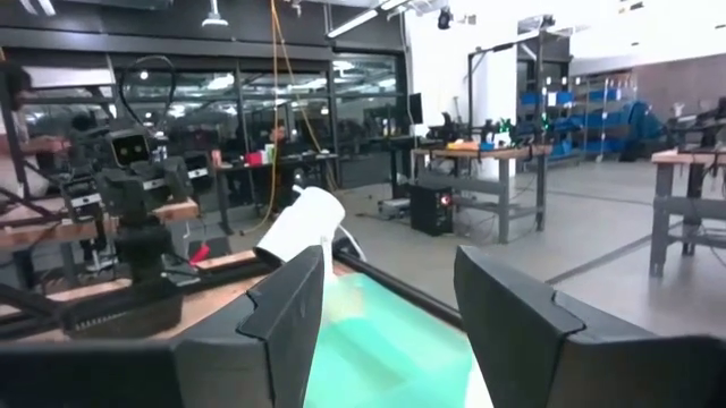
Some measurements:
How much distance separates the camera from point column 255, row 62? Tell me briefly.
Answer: About 15.0 ft.
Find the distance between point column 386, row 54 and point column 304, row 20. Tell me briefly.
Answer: It comes to 4.1 ft.
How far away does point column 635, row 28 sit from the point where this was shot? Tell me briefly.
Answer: Approximately 16.4 ft.
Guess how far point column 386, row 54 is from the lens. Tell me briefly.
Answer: Its depth is about 17.4 ft.
